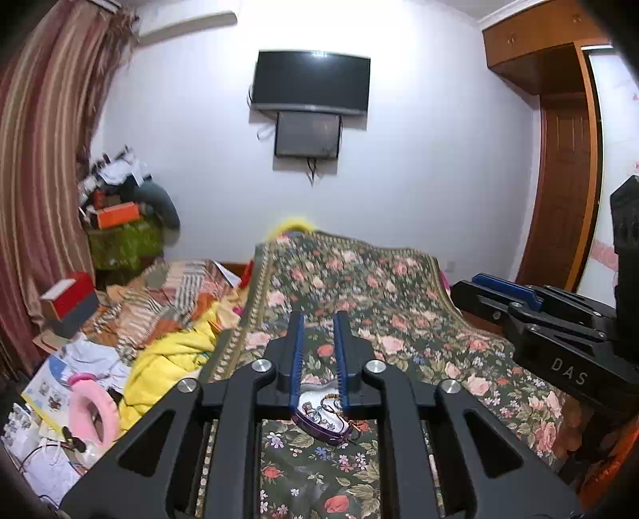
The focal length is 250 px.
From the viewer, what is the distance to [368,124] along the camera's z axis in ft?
4.693

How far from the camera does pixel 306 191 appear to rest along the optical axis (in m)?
1.575

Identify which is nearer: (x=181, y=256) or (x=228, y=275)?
(x=228, y=275)

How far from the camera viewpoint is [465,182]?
159.6cm

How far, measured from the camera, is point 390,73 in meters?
1.294

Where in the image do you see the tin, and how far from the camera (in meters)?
(316, 429), 0.258 meters

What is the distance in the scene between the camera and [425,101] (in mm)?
1371

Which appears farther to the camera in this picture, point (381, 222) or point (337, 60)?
point (381, 222)

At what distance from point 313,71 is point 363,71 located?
1.056ft

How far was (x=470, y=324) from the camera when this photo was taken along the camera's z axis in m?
0.695

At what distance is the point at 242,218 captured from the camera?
1.610m

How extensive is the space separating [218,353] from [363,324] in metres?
0.320

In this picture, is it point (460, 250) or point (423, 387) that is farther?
point (460, 250)

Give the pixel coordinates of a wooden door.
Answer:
(567, 200)

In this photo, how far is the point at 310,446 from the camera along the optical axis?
251mm

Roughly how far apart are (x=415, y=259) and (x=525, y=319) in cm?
93.7

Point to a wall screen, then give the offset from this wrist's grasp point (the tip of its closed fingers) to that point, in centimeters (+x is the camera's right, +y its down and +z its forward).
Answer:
(312, 82), offset (-5.5, -112.5, 112.1)

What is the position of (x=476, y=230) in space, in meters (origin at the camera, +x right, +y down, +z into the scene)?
(1.298, -0.225, 1.746)

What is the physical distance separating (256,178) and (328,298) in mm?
1102

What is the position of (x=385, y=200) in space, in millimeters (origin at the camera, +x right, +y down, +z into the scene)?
(449, -390, 1625)
